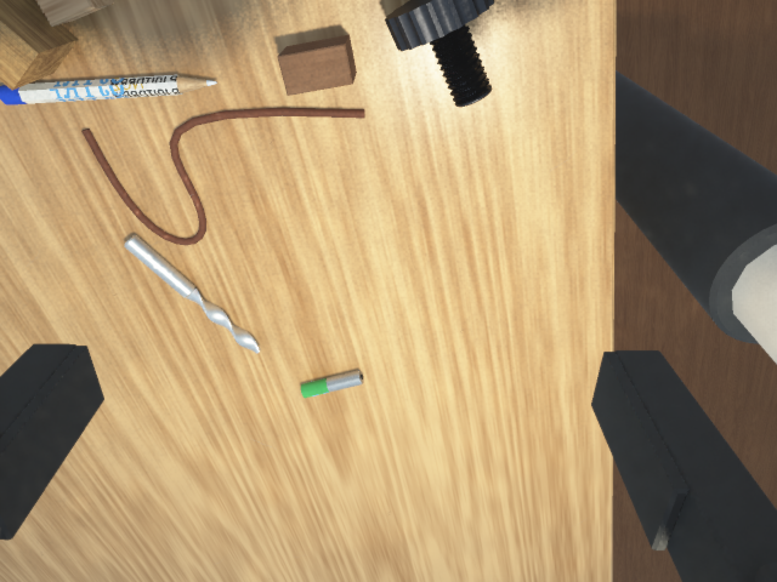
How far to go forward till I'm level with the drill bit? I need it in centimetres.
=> 21.9
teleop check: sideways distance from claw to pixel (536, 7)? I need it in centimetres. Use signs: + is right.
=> +7.7
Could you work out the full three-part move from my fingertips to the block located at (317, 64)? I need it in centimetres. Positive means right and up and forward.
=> -2.8, +2.7, +19.5
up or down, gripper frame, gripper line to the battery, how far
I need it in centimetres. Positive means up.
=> -18.7
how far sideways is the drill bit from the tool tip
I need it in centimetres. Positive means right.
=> -12.2
